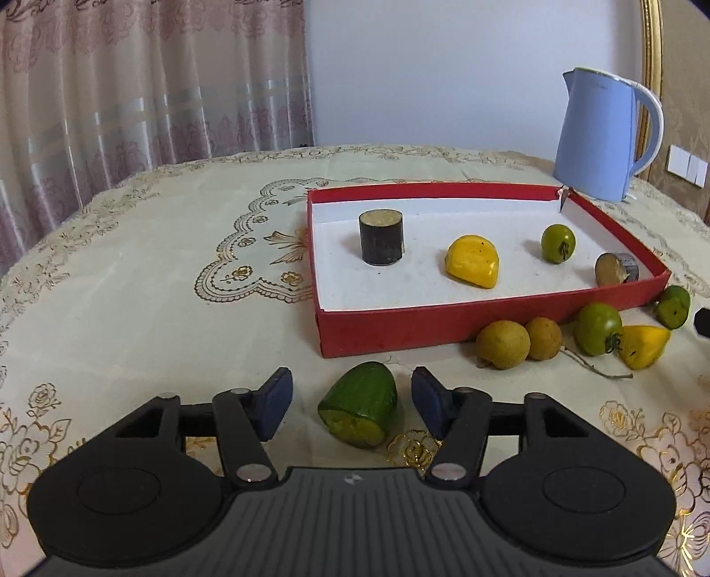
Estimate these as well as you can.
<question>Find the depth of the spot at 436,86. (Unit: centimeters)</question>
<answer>Close to 102.6 centimeters.</answer>
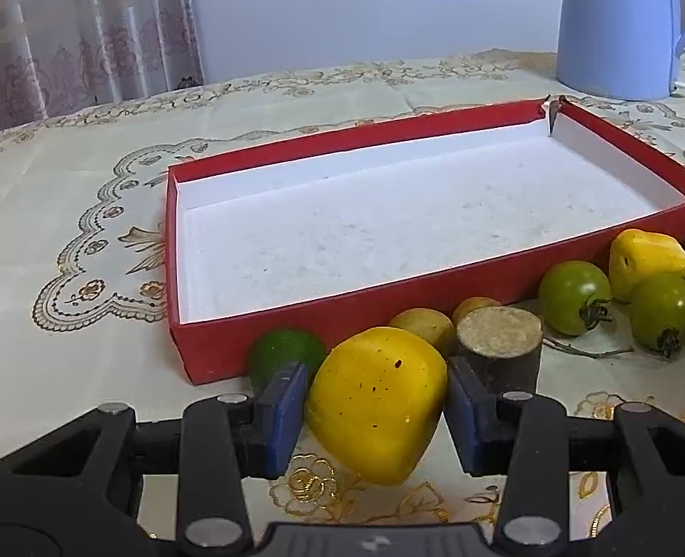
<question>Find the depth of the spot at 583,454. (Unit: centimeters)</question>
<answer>Close to 9.2 centimeters.</answer>
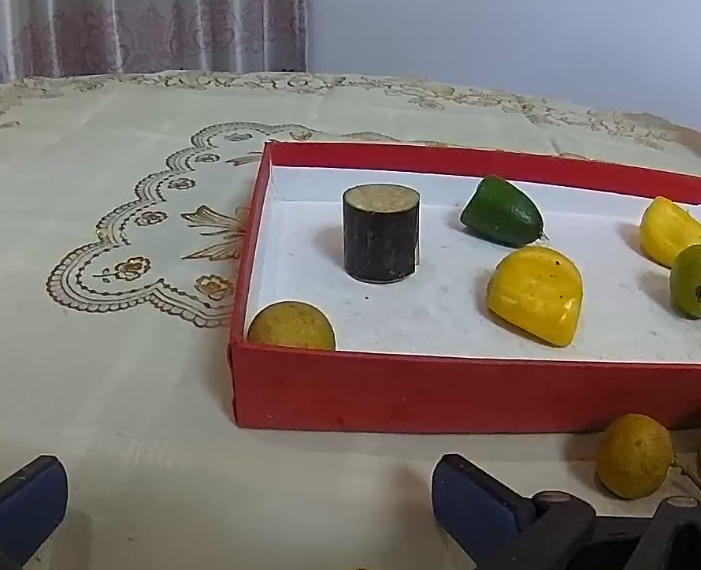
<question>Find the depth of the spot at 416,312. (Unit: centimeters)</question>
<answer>Close to 24.2 centimeters.</answer>
